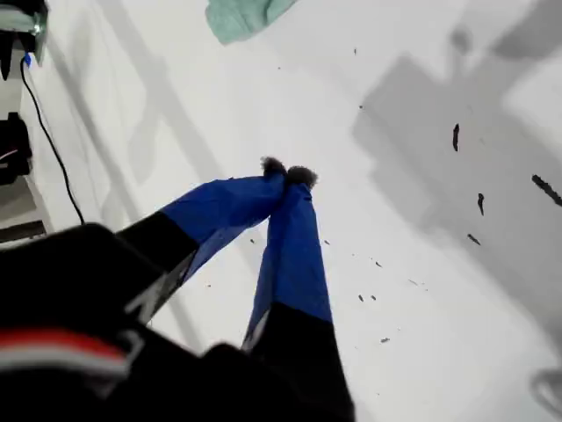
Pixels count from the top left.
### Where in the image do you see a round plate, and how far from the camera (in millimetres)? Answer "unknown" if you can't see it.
unknown

### Locate the mint-green cloth and estimate the distance from the camera (millimetres). Answer "unknown" if you can't see it.
(241,18), 246 mm

